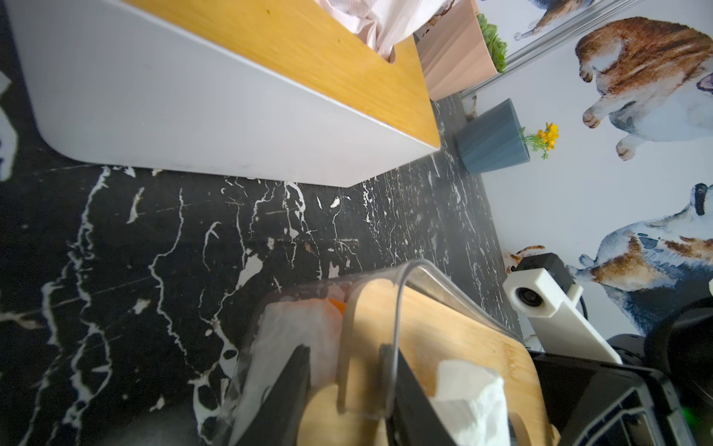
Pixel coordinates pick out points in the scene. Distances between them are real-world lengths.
distance the spot at pixel <412, 83> to the spot at pixel <110, 337> ... 216 mm
the spot at pixel <110, 337> depth from viewpoint ... 106 mm
range to the spot at pixel <173, 331> ... 122 mm
depth of the spot at pixel <478, 319> ... 168 mm
depth separation the spot at pixel <259, 227> to the spot at pixel <492, 279> ... 382 mm
